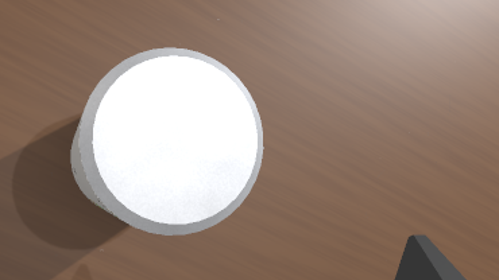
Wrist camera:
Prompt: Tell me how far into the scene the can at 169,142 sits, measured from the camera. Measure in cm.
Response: About 16.6 cm from the camera.

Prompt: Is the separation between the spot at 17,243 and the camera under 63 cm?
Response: yes

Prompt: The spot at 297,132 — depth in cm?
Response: 32.1 cm, roughly.

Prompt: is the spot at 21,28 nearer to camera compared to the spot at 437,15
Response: yes

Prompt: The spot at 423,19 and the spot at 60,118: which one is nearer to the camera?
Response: It's the spot at 60,118.

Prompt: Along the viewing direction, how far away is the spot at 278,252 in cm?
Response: 31.0 cm.

